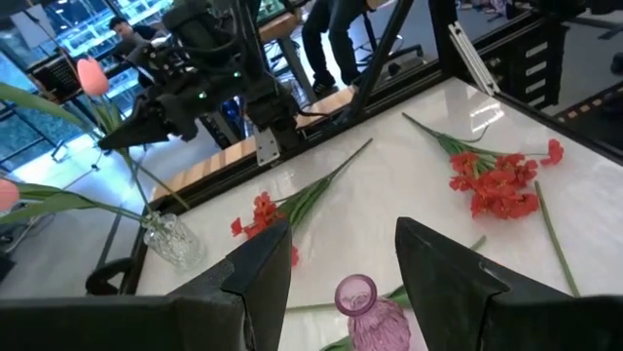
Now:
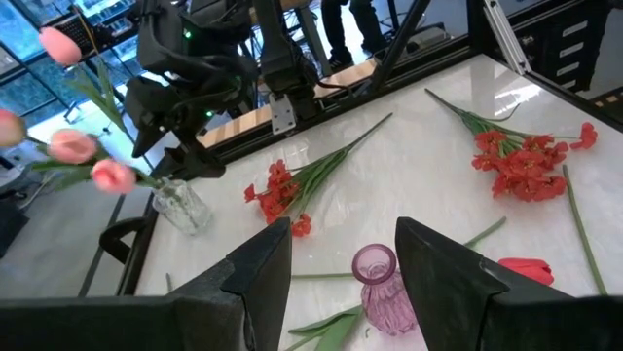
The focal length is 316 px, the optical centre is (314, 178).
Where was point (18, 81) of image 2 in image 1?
[5, 123]
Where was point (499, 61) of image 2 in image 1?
[470, 84]
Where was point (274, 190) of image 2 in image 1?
[260, 223]
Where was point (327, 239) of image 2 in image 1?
[315, 269]
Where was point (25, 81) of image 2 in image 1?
[12, 122]
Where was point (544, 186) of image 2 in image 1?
[518, 204]
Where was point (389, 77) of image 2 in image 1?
[368, 103]
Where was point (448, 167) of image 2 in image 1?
[427, 189]
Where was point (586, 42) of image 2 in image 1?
[549, 61]
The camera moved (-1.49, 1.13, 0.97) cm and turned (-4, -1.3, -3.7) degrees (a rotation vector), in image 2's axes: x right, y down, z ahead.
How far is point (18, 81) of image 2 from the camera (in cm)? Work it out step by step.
Same point in image 1: (5, 123)
Lens distortion: small
Corrected for the turn = (5, 123) rotated by (4, 1.3, 3.7) degrees = (19, 82)
Parallax in x = 19 - 18 = 1 px, too small to triangulate
Estimated depth ≈ 397.6 cm
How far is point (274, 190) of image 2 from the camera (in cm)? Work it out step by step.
Same point in image 1: (260, 223)
Lens distortion: small
Corrected for the turn = (260, 223) rotated by (4, 1.3, 3.7) degrees = (266, 197)
Parallax in x = 266 - 274 = -8 px, too small to triangulate
Estimated depth ≈ 50.3 cm
